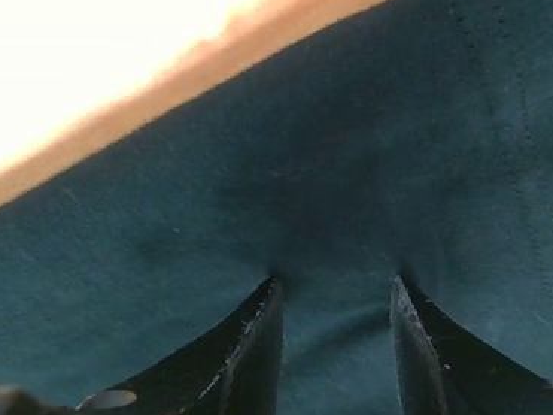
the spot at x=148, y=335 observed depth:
0.16 m
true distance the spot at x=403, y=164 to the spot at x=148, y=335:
0.09 m
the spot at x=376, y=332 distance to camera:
0.15 m
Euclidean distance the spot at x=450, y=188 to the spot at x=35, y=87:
0.09 m
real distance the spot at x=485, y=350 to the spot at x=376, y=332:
0.06 m
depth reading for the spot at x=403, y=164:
0.13 m
